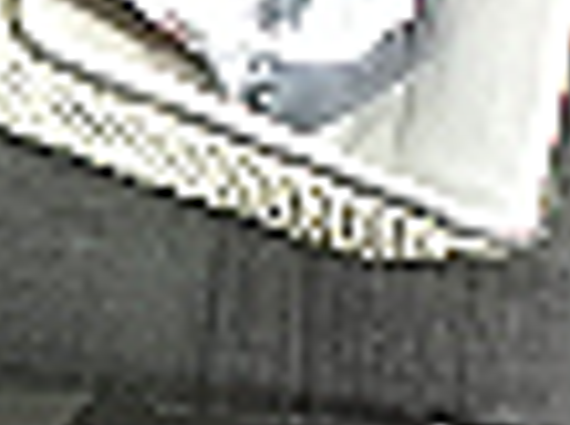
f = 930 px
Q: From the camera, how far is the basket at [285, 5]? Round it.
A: 64 cm.
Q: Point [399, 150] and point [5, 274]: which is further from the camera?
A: Point [399, 150].
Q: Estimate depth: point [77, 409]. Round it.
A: 46 cm.
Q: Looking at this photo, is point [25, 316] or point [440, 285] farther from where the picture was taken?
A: Point [440, 285].
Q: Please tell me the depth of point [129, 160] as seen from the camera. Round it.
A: 66 cm.
